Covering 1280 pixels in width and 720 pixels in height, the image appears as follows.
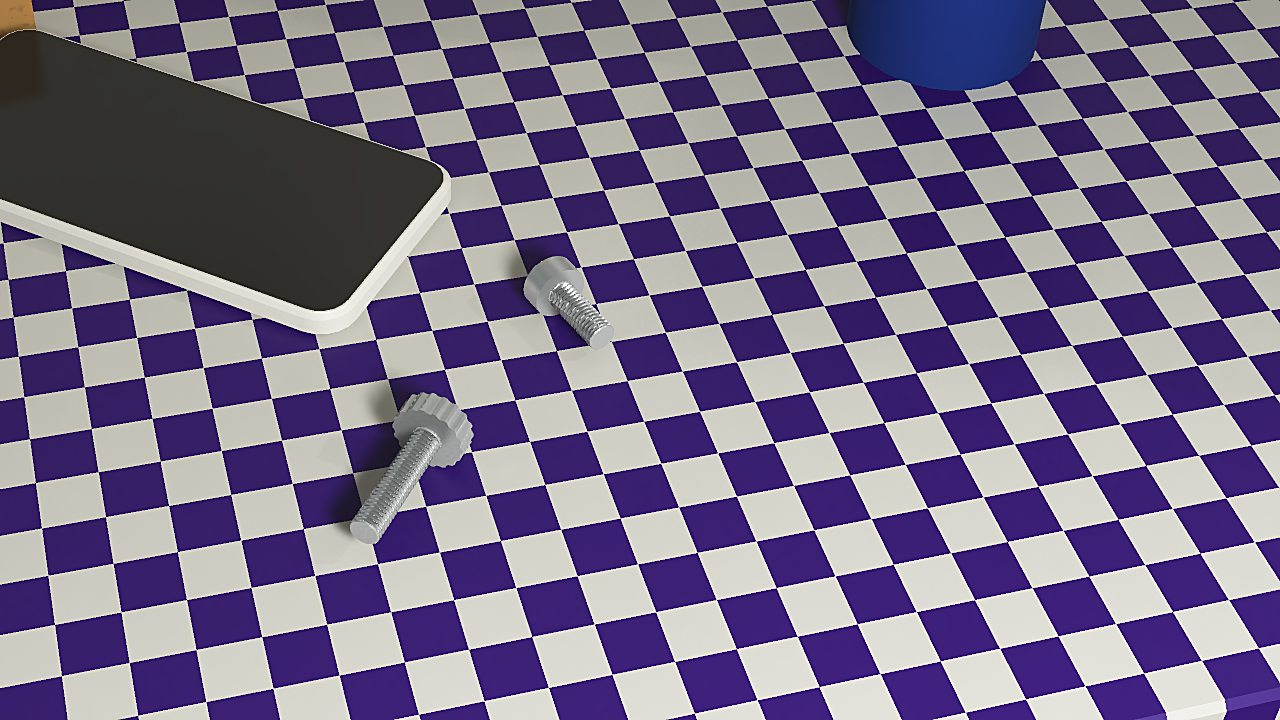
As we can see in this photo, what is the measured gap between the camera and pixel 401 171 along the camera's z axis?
608 mm

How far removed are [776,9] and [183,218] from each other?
8.18 inches

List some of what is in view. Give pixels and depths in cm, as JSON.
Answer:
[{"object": "phone", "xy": [205, 184], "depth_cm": 60.0}]

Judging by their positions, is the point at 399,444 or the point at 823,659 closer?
the point at 823,659

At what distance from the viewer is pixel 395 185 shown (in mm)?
604

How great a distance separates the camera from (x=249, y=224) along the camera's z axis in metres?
0.589

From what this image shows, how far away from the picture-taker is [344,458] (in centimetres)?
54.1

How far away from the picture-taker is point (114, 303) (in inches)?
22.67

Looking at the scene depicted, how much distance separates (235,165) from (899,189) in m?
0.190

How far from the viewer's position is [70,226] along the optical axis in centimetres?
58.5

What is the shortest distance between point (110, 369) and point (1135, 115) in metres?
0.314

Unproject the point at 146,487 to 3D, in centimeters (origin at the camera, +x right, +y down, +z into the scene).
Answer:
(-12.1, 3.1, 53.0)

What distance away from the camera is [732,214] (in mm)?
616

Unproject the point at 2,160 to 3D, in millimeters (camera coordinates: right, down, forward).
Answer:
(-177, -56, 602)

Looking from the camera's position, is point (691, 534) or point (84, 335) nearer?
point (691, 534)

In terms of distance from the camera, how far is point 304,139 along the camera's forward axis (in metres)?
0.616

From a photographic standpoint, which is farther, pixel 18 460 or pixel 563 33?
pixel 563 33

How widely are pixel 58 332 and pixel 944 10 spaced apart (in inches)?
10.71
